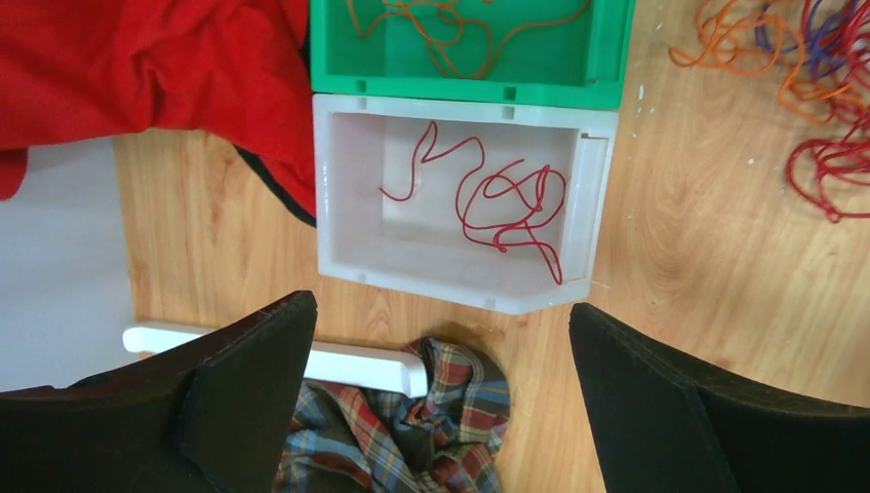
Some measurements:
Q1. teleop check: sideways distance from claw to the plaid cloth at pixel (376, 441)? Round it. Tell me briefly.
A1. Roughly 6 cm to the left.

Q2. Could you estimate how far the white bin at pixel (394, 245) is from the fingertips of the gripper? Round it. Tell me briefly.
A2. 20 cm, roughly.

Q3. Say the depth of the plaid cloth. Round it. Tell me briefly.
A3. 37 cm from the camera.

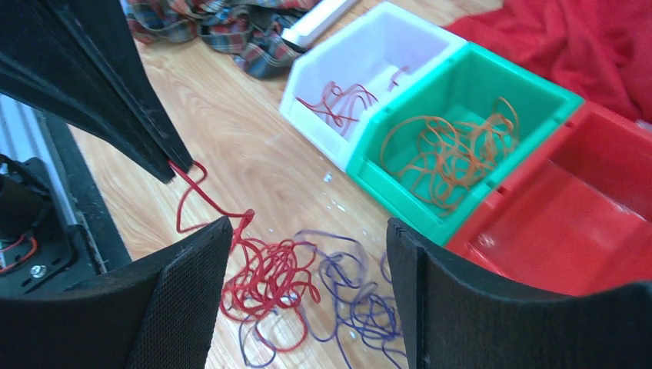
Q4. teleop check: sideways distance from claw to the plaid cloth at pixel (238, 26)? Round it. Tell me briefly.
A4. Roughly 12 cm to the left.

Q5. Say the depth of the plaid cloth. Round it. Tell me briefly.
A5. 49 cm from the camera.

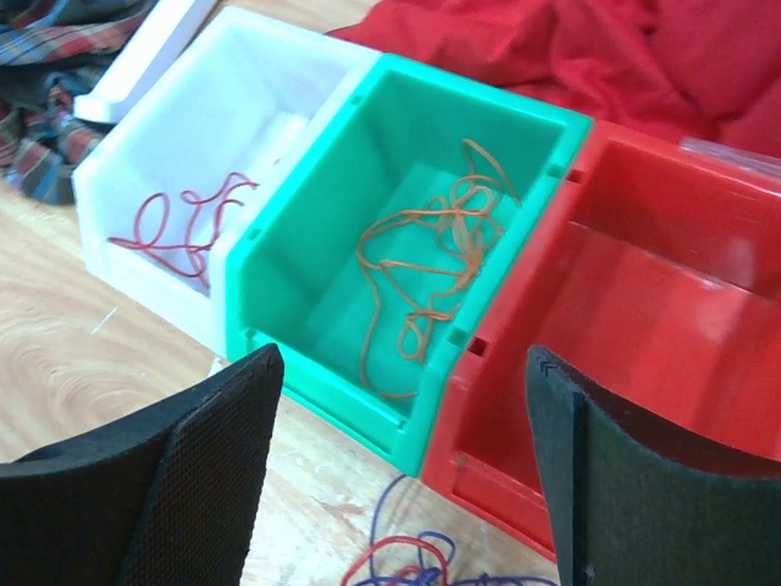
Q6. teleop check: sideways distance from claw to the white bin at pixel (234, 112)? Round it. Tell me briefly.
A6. Roughly 12 cm to the left.

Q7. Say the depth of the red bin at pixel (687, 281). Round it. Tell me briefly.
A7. 28 cm from the camera.

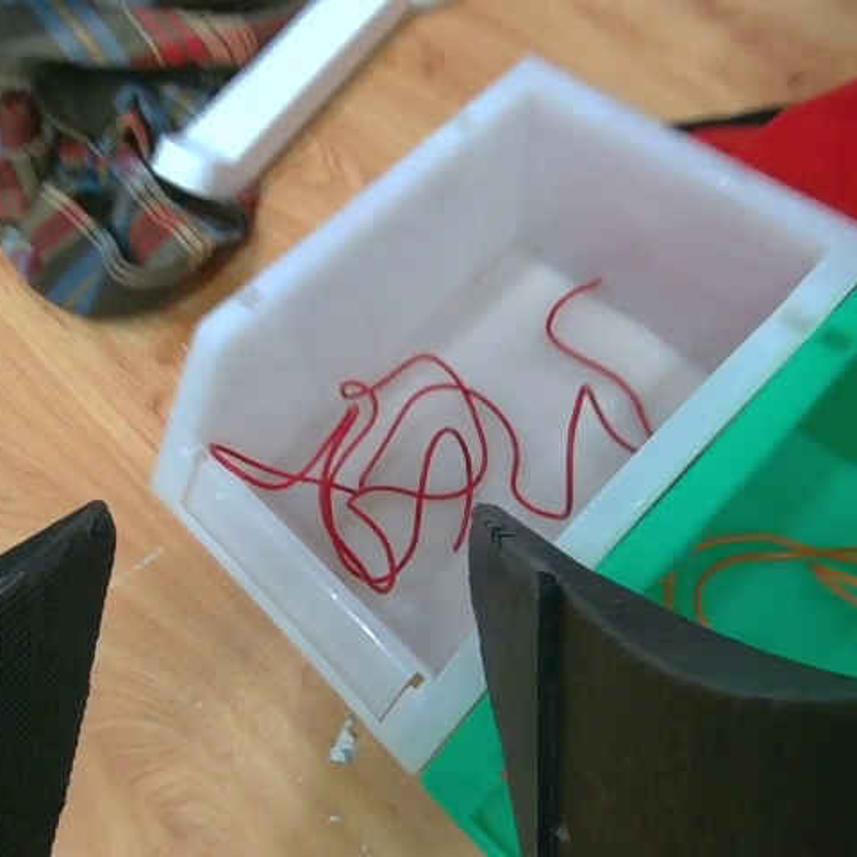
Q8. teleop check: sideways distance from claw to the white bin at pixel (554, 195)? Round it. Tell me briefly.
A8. Roughly 9 cm to the right.

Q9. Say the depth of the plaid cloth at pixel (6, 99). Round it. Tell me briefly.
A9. 33 cm from the camera.

